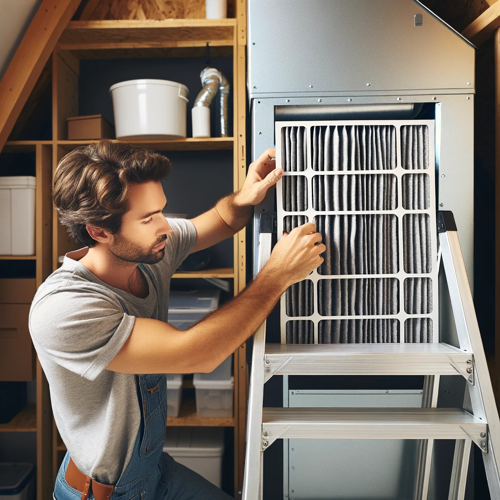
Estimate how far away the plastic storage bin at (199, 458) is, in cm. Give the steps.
Edge pixels: (218, 427), (218, 487)
Actual size ≈ 27.5 cm
Size in pixels = 487 − 427 = 60 px
Focal length ≈ 410 px
Depth = focal length × actual size ÷ size in pixels = 410 × 27.5 ÷ 60 = 187.9 cm
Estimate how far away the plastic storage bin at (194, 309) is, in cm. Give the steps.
Edge pixels: (168, 305), (218, 305)
Actual size ≈ 22.8 cm
Size in pixels = 218 − 168 = 50 px
Depth = focal length × actual size ÷ size in pixels = 410 × 22.8 ÷ 50 = 187.0 cm
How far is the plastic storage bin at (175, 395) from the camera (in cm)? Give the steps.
Edge pixels: (174, 374), (174, 417)
Actual size ≈ 19.8 cm
Size in pixels = 417 − 374 = 43 px
Depth = focal length × actual size ÷ size in pixels = 410 × 19.8 ÷ 43 = 188.8 cm
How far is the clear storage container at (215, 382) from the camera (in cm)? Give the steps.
Edge pixels: (231, 355), (231, 417)
Actual size ≈ 28.4 cm
Size in pixels = 417 − 355 = 62 px
Depth = focal length × actual size ÷ size in pixels = 410 × 28.4 ÷ 62 = 187.8 cm
